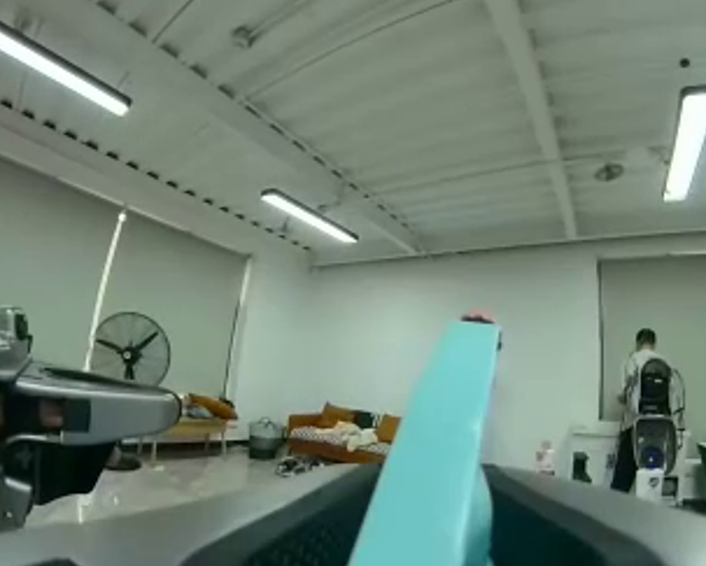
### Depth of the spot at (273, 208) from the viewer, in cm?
Looks like 413.3 centimetres.

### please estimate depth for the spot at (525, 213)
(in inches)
Around 125.3 inches.

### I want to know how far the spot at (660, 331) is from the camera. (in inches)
The depth is 98.5 inches.

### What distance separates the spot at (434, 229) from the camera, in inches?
155.6 inches or so.

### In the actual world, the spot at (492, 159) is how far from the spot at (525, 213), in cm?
approx 97.0 centimetres

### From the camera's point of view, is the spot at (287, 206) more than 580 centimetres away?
no

